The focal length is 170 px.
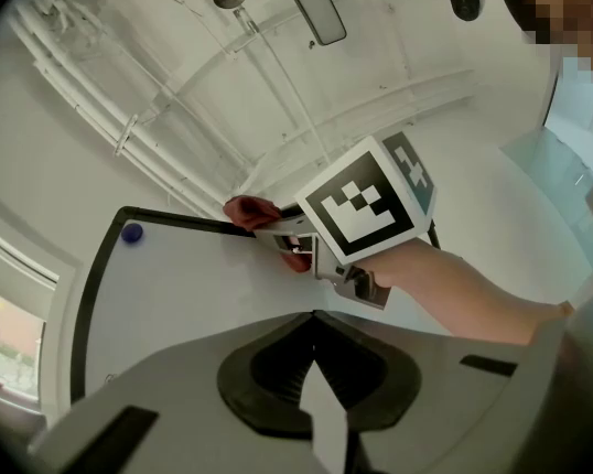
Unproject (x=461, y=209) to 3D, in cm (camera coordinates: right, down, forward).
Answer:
(130.0, -20.6, 96.9)

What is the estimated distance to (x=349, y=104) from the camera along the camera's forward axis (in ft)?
4.837

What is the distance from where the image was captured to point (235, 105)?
4.858 ft

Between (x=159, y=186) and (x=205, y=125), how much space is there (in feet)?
2.919

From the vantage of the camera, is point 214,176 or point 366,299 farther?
point 214,176

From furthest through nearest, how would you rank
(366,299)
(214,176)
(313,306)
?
(214,176) > (313,306) > (366,299)

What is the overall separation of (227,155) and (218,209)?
79.5 centimetres

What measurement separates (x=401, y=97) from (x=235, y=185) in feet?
7.672

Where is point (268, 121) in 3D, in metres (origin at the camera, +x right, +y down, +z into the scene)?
(-0.337, -1.314, 1.672)

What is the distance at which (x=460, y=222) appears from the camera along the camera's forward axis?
3.119ft

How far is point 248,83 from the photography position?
1.311 m

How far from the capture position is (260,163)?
1.711m

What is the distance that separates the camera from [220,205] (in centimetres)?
174.9

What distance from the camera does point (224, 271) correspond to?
0.680ft

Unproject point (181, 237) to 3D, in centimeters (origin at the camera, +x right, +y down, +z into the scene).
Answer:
(-14.9, 0.2, 19.4)

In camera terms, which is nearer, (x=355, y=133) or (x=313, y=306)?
(x=313, y=306)

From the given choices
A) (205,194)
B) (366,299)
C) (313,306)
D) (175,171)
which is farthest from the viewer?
(205,194)

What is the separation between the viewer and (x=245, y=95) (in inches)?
55.47

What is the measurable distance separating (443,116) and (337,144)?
5.050 ft

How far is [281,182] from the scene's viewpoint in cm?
232.1

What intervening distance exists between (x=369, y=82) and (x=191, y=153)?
7.324ft

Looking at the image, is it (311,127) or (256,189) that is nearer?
(311,127)

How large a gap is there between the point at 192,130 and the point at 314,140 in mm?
1481
